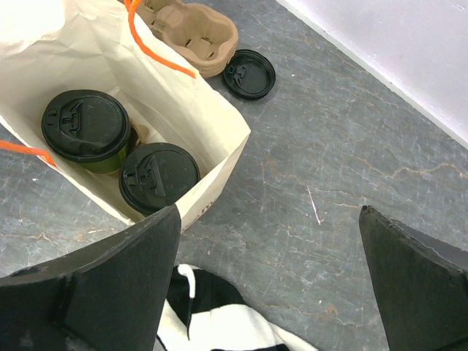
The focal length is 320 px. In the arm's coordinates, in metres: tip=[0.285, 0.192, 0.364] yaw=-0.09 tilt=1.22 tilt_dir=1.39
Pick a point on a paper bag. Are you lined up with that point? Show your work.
Paper bag: at (206, 110)
Going straight down, the gripper lands at: (214, 260)
Error right in the picture ≈ -0.031 m
Error up in the picture ≈ 0.124 m
Picture right, in the arm's axes = (cos(yaw), sin(yaw)) = (cos(-0.09), sin(-0.09)) = (0.996, -0.090)
Picture up, in the arm's axes = (-sin(yaw), cos(yaw)) = (0.090, 0.996)
Move = error right · picture right + error up · picture up = -0.031 · (0.996, -0.090) + 0.124 · (0.090, 0.996) = (-0.020, 0.126) m
New position = tip + move = (0.285, 0.192) + (-0.020, 0.126) = (0.265, 0.318) m
Length of the move = √((-0.020)² + 0.126²) = 0.128 m
Lined up (within 0.02 m)? 0.128 ≥ 0.02, so no
